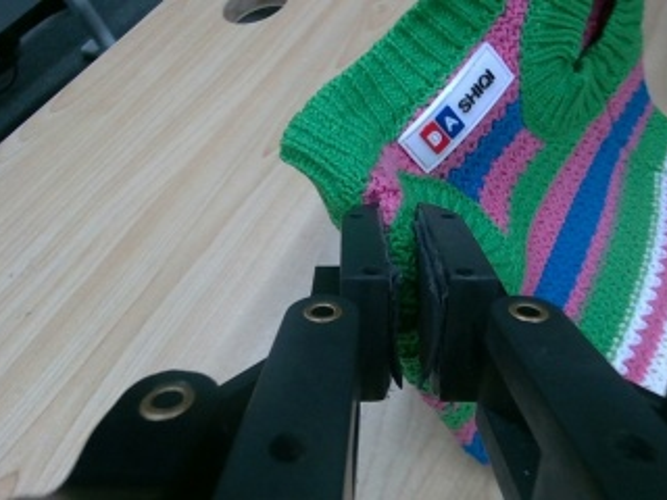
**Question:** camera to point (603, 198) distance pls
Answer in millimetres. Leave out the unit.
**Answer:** 176

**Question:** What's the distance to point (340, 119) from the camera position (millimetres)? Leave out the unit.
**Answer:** 108

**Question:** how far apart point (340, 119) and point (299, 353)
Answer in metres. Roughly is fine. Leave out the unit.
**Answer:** 0.06

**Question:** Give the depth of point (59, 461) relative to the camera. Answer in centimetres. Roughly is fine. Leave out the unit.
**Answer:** 18

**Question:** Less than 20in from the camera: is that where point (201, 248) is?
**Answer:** Yes.

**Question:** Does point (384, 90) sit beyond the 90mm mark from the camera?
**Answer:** Yes.

